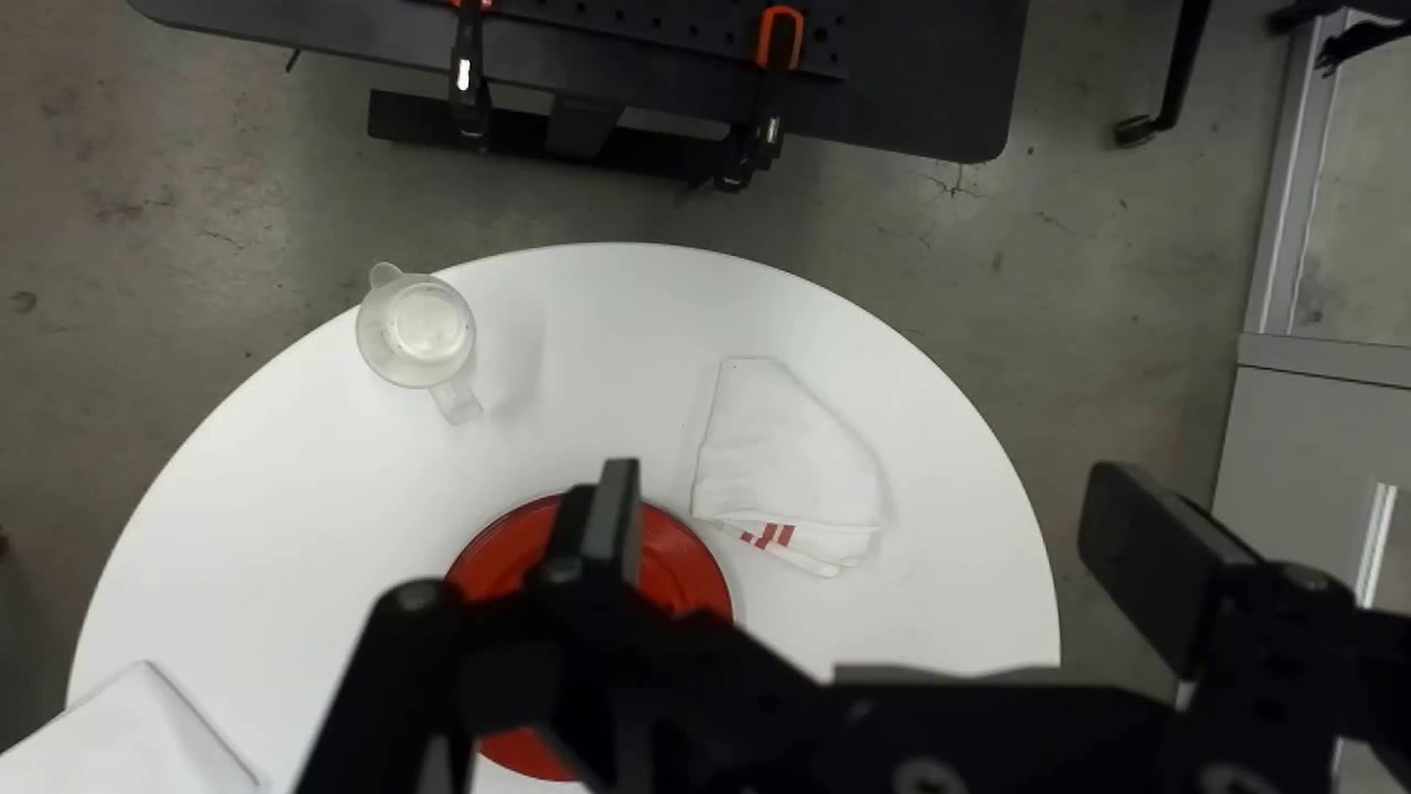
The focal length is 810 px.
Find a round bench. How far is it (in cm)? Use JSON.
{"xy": [618, 313], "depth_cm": 69.8}
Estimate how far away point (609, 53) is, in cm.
55.7
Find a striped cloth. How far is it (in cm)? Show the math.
Location: (787, 452)
Edges: (756, 547), (823, 403)
Size in the image = sqrt((823 - 756)^2 + (547 - 403)^2) = 159 px
Actual size ≈ 14.7 cm
Distance from the camera = focal length * actual size / size in the image = 810 * 14.7 / 159 = 74.9 cm
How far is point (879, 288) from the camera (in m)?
1.596
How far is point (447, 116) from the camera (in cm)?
130.0
